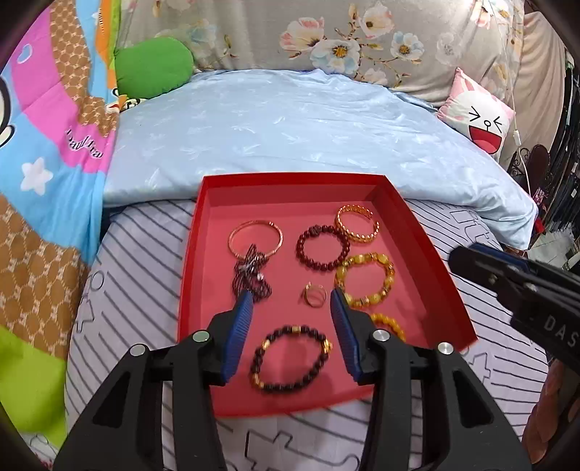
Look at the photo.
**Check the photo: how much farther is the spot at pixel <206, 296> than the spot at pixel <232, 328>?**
11.2 cm

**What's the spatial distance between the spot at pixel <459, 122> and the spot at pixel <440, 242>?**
83.1 cm

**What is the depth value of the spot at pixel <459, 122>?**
67.3 cm

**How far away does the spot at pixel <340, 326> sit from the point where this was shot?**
9.4 cm

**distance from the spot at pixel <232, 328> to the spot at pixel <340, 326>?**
4.8 cm

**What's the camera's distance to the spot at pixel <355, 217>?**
28.3 cm

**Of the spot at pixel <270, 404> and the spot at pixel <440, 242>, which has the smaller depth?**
The spot at pixel <270, 404>

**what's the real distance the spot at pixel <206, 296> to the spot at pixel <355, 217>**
20.3 cm

